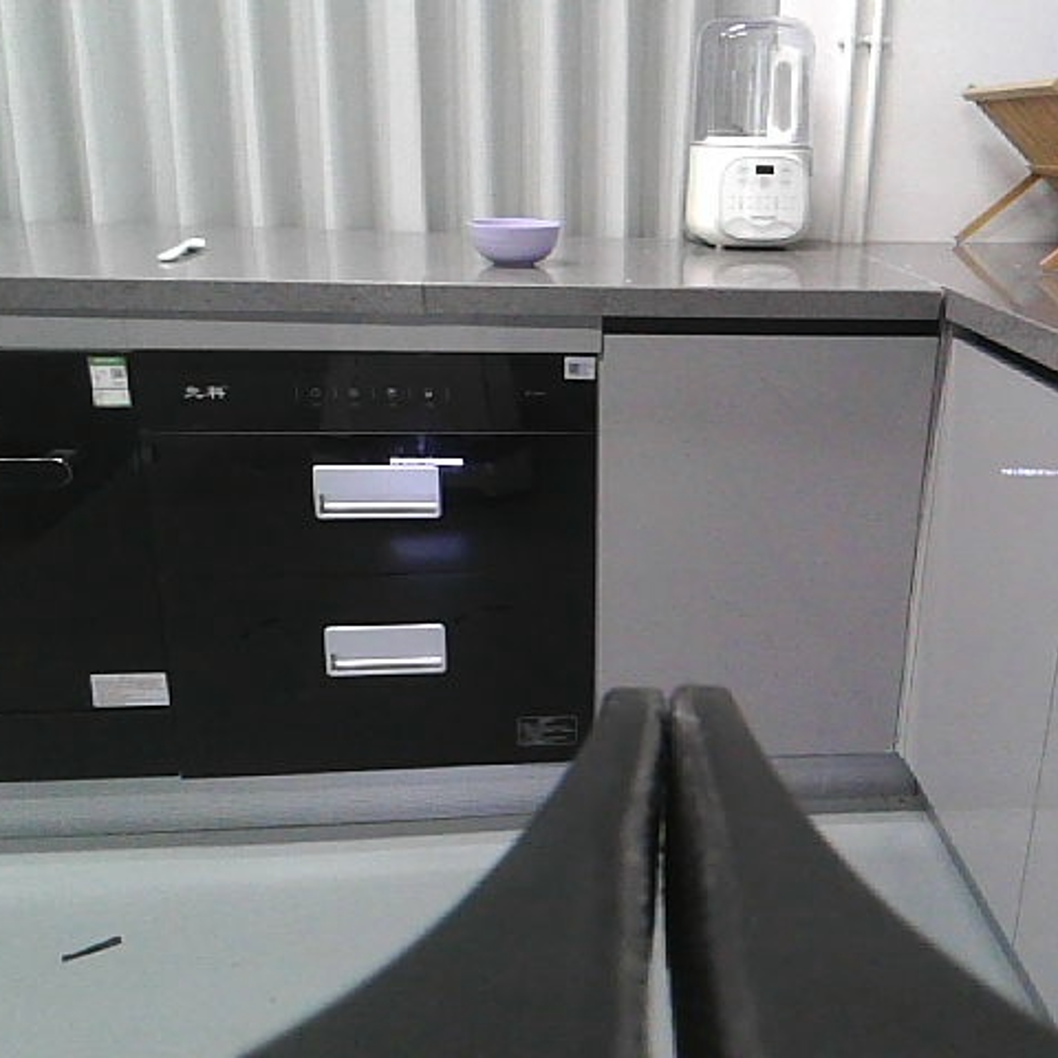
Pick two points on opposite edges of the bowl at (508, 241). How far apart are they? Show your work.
Real span ≈ 11.7 cm
Opposite edges: (472, 241), (556, 241)
Span in pixels = 556 - 472 = 84 px
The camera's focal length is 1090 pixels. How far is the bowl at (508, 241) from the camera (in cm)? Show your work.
Depth = focal length × real span / span in pixels = 1090 × 11.7 / 84 = 151.8 cm
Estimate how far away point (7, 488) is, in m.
1.424
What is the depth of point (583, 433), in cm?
149.3
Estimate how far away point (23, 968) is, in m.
1.387
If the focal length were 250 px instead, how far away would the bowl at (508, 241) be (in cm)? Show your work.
Depth = focal length × real span / span in pixels = 250 × 11.7 / 84 = 34.8 cm
